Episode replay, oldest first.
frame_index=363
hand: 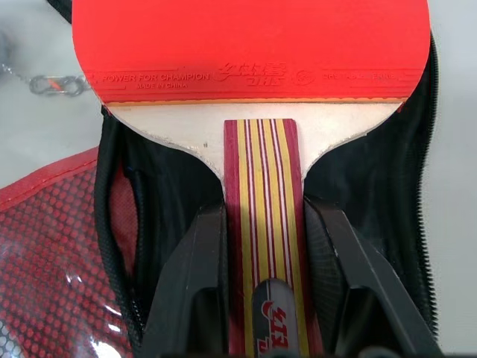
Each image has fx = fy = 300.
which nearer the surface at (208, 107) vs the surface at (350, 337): surface at (350, 337)
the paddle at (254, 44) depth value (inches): 4
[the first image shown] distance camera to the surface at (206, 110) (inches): 4
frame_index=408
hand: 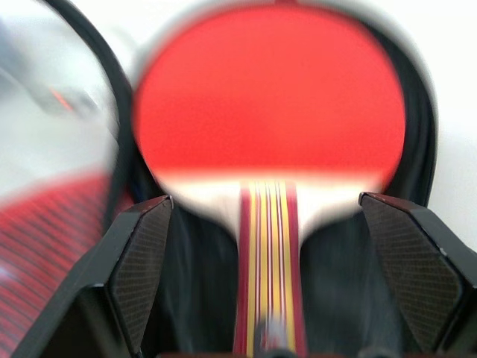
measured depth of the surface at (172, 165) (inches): 6
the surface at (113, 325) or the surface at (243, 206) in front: surface at (113, 325)
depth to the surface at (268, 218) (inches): 5
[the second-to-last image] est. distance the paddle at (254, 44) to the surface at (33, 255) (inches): 5
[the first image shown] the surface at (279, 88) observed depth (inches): 4
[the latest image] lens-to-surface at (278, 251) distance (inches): 5
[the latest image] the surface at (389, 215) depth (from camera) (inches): 3
